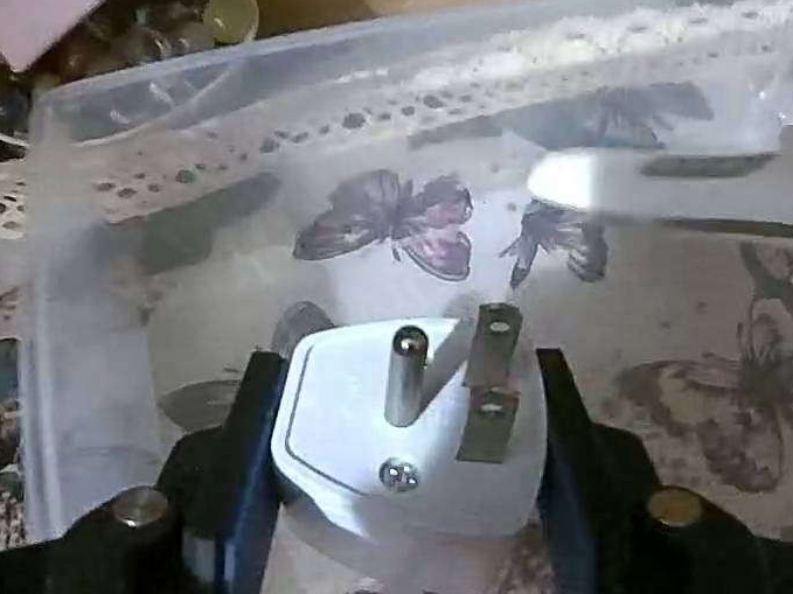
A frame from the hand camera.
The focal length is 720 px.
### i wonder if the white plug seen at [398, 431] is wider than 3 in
No

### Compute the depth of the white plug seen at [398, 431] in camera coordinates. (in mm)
Around 96 mm

